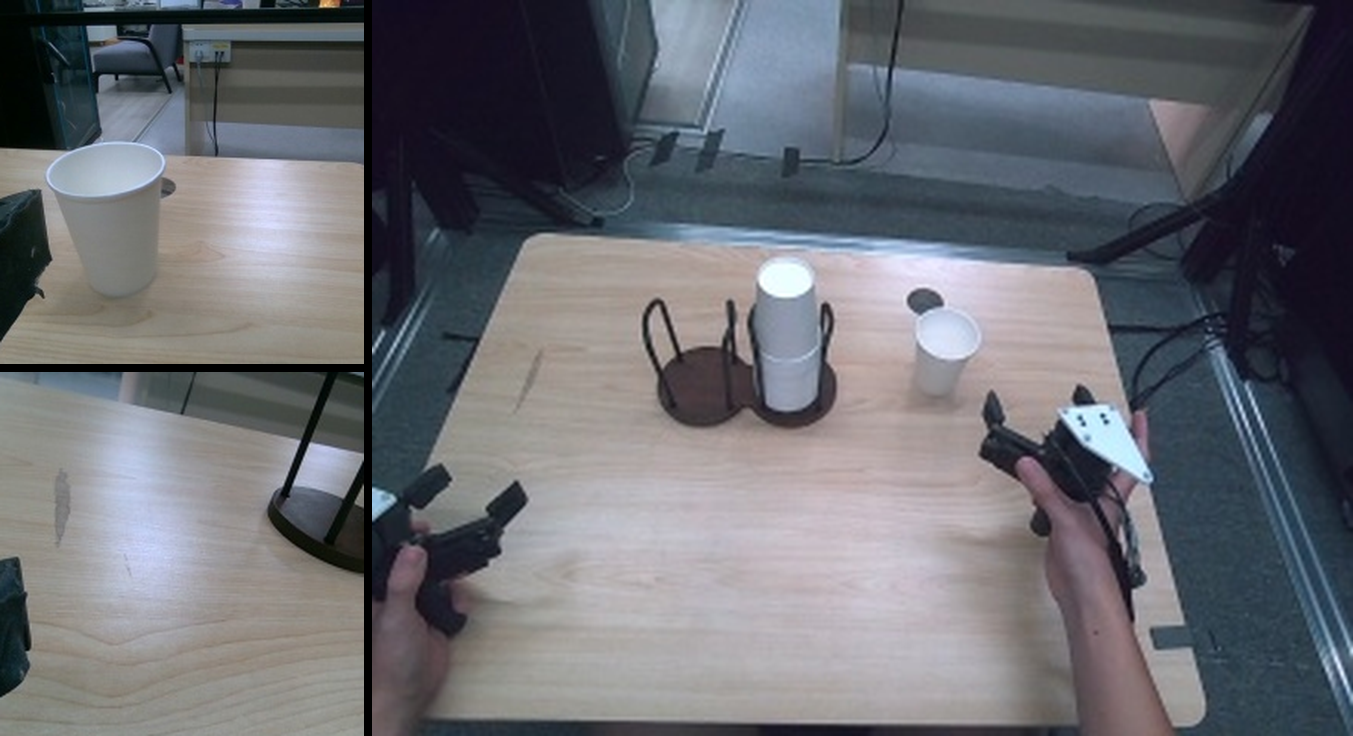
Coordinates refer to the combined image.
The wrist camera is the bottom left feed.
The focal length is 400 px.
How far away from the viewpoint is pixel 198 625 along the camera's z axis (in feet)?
0.608

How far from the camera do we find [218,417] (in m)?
1.601

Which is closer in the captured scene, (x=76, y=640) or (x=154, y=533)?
(x=76, y=640)

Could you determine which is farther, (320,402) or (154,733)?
(320,402)

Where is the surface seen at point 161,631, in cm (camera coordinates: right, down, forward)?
(-0.9, 3.4, 17.6)

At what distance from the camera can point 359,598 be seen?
0.246m

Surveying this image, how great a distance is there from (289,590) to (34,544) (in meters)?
0.142

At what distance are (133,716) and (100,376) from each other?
3.085 meters

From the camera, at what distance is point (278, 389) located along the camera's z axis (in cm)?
159.3

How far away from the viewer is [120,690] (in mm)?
145

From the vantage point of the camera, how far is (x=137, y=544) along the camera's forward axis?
22.8 centimetres

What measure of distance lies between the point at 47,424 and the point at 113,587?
0.680ft

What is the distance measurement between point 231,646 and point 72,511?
0.405 ft

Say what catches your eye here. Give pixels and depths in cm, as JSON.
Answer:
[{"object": "grey scuff", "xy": [63, 504], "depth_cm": 24.2}, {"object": "holder", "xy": [337, 526], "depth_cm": 26.8}]

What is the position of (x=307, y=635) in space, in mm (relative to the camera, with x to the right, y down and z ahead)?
(64, 41, 202)

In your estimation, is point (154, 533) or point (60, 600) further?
point (154, 533)

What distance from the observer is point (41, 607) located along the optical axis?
0.552 ft

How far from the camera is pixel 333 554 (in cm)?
26.8
